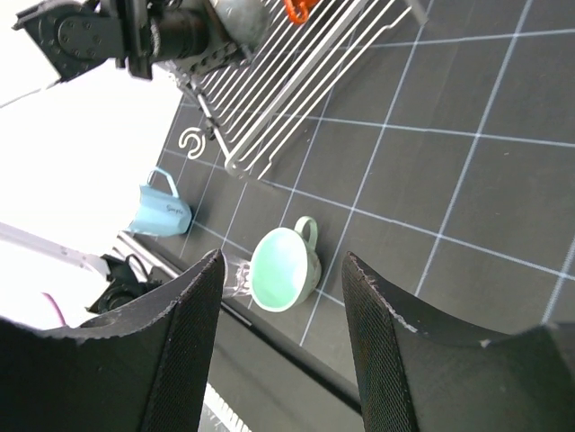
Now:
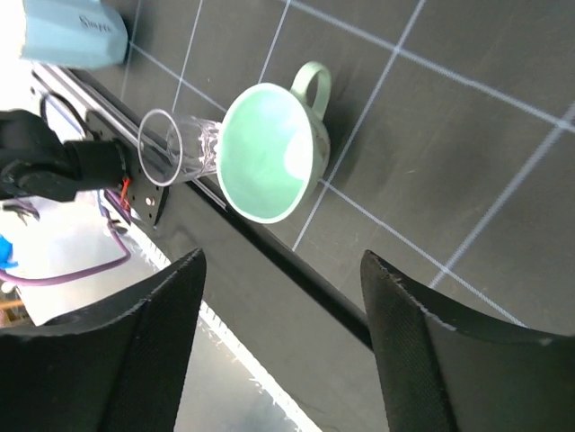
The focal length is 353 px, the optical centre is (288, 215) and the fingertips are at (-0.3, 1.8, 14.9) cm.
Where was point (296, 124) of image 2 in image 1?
[298, 255]
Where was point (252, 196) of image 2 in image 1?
[270, 299]
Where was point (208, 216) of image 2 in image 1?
[237, 331]
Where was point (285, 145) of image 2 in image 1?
[292, 269]
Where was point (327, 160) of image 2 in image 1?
[319, 274]
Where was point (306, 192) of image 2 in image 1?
[304, 289]
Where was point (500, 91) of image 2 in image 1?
[407, 223]
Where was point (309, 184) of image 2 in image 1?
[305, 284]
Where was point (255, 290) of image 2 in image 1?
[272, 385]
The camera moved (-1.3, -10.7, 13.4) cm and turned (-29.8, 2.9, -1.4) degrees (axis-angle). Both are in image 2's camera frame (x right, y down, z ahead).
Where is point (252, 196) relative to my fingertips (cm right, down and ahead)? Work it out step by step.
Same point in image 1: (270, 299)
Lens distortion: small
Corrected for the turn = (270, 299) rotated by (29.8, -2.9, 1.4) degrees = (251, 110)
Disparity in y = 110 − 196 = -86 px
Pixels from centre = 110 − 215 = -105 px
Depth = (focal length × move down − pixels from centre × move ahead) / disparity = (353 × (-10.7) − (-105) × 13.4) / (-86) = (-3777.1 − (-1407)) / (-86) = -2370.1 / (-86) = 27.6 cm
Right of the camera = (x − centre x) × depth / focal length = (252 − 288) × 27.6 / 353 = -2.8 cm
Down from the camera = (y − centre y) × depth / focal length = (196 − 215) × 27.6 / 353 = -1.5 cm
From the fingertips = (right, down, depth) − fingertips = (-2.8, -1.5, 27.6) − (-0.3, 1.8, 14.9) = (-2.5, -3.3, 12.7) cm
Is that point where the fingertips would close? no
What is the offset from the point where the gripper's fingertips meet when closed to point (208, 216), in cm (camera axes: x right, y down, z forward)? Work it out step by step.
Same point in image 1: (237, 331)
Lens distortion: small
Corrected for the turn = (237, 331) rotated by (29.8, -2.9, 1.4) degrees = (219, 141)
Disparity in y = 141 − 216 = -75 px
Pixels from centre = 141 − 215 = -74 px
Depth = (focal length × move down − pixels from centre × move ahead) / disparity = (353 × (-10.7) − (-74) × 13.4) / (-75) = (-3777.1 − (-991.6)) / (-75) = -2785.5 / (-75) = 37.1 cm
Right of the camera = (x − centre x) × depth / focal length = (208 − 288) × 37.1 / 353 = -8.4 cm
Down from the camera = (y − centre y) × depth / focal length = (216 − 215) × 37.1 / 353 = 0.1 cm
From the fingertips = (right, down, depth) − fingertips = (-8.4, 0.1, 37.1) − (-0.3, 1.8, 14.9) = (-8.1, -1.7, 22.2) cm
Is that point where the fingertips would close? no
